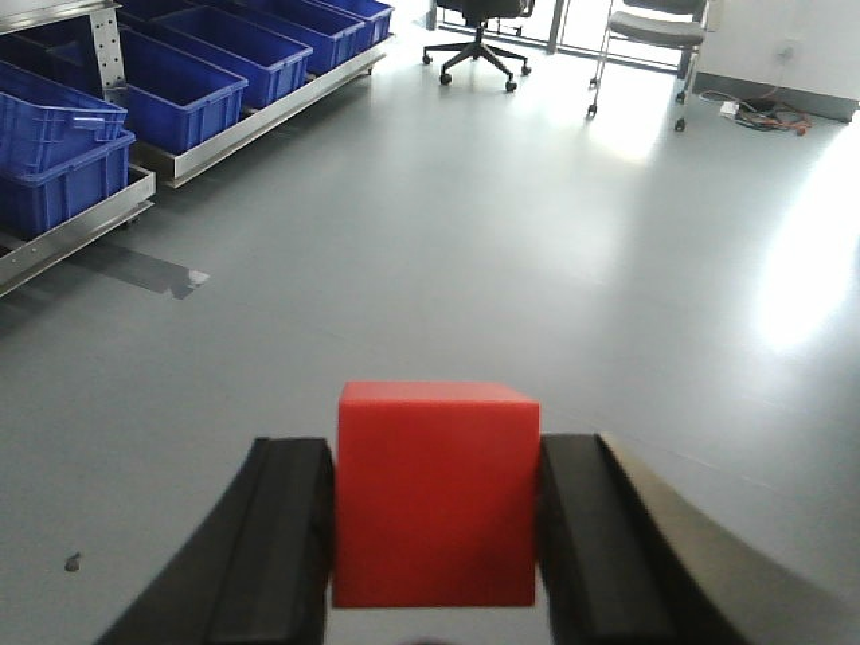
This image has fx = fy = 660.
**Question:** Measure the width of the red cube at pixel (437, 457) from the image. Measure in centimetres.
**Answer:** 3.2 centimetres

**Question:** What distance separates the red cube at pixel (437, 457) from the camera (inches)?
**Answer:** 4.2 inches

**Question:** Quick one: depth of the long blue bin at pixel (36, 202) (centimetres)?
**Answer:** 151.1 centimetres

